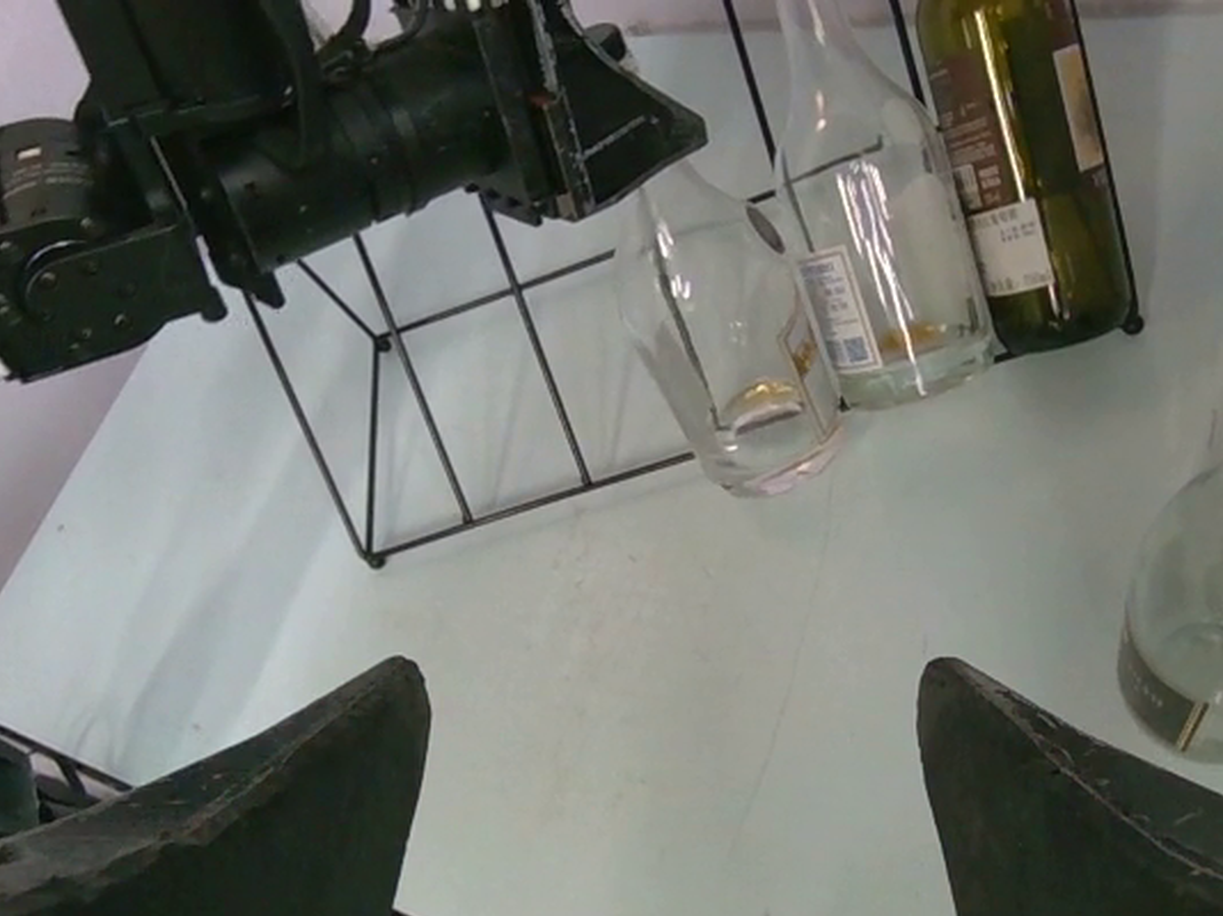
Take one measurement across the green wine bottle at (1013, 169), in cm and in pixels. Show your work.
Real size: about 7.3 cm
Edge pixels: (959, 182), (1104, 148)
Apparent size = sqrt((1104 - 959)^2 + (182 - 148)^2) = 149 px
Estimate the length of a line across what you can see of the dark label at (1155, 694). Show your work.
Real size: about 4.4 cm
Edge pixels: (1118, 658), (1196, 734)
Apparent size = sqrt((1196 - 1118)^2 + (734 - 658)^2) = 109 px
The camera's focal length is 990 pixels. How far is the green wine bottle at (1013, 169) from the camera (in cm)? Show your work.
Distance = focal length * real size / apparent size = 990 * 7.3 / 149 = 48.5 cm
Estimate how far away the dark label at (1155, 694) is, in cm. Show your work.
Distance = focal length * real size / apparent size = 990 * 4.4 / 109 = 40.0 cm
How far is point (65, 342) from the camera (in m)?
0.341
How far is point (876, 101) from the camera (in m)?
0.503
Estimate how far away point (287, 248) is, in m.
0.353
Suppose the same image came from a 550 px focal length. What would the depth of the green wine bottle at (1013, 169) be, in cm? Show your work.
Distance = focal length * real size / apparent size = 550 * 7.3 / 149 = 26.9 cm
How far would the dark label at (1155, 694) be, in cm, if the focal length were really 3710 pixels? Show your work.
Distance = focal length * real size / apparent size = 3710 * 4.4 / 109 = 149.8 cm
